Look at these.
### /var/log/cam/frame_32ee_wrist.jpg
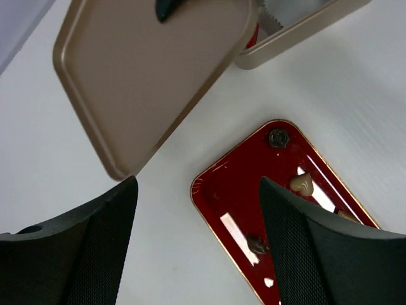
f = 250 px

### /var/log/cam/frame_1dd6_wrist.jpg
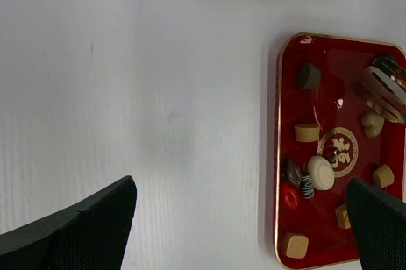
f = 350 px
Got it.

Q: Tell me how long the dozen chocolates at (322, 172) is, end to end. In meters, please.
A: 0.04 metres
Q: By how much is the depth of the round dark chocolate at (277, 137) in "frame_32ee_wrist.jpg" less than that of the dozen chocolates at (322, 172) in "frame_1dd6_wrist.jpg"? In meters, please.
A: 0.05 metres
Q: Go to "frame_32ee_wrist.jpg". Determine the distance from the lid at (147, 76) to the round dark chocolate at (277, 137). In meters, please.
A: 0.17 metres
